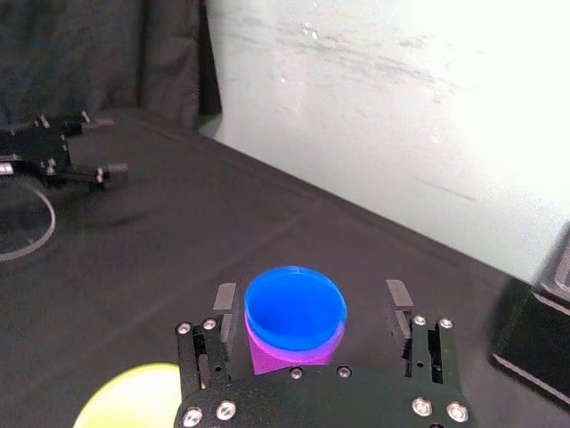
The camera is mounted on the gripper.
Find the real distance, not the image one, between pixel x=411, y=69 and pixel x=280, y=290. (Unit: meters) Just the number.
0.572

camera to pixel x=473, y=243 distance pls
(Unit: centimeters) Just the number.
68.8

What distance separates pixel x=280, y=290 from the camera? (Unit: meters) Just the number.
0.243

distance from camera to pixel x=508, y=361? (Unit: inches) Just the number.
11.4

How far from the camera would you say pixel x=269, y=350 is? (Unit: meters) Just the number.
0.202

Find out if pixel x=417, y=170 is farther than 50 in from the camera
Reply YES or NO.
NO

